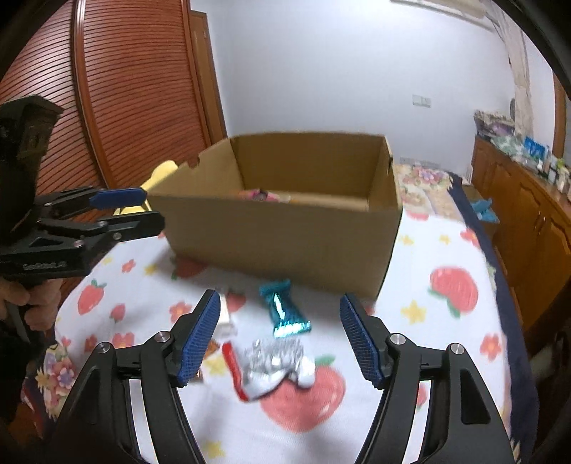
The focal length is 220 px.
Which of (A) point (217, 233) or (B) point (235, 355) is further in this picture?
(A) point (217, 233)

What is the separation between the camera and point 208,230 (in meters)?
0.250

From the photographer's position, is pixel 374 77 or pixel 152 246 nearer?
pixel 152 246

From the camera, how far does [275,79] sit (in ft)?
5.617

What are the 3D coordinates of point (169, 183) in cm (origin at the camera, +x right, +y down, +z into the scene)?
(-16.9, -8.2, 30.1)

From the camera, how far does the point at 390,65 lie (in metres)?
1.261

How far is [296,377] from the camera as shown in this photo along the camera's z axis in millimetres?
166

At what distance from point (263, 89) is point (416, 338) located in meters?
2.286

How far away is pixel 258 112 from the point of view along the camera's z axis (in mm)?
2009

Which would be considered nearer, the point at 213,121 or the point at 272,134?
the point at 272,134

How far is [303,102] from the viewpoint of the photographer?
5.880 ft

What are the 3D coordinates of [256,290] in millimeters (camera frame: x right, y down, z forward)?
(-28, 67, 269)

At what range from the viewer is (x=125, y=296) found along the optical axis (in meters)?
0.281

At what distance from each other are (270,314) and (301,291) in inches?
1.87

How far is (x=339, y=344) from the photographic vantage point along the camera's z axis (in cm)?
19.7

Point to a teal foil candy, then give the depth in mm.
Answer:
(285, 308), 226 mm

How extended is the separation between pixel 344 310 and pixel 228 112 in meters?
2.509

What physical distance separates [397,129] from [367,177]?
1.782 metres
